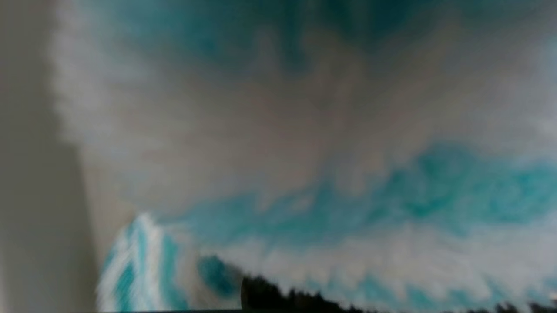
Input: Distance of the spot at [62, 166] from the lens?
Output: 162 mm or so.
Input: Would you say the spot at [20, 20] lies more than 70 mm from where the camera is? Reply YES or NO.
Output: YES
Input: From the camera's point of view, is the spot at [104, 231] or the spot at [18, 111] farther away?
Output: the spot at [104, 231]
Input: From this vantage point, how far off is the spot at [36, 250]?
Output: Roughly 146 mm from the viewpoint.
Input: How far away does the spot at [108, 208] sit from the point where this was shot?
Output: 171 mm.
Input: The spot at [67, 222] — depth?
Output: About 162 mm from the camera.
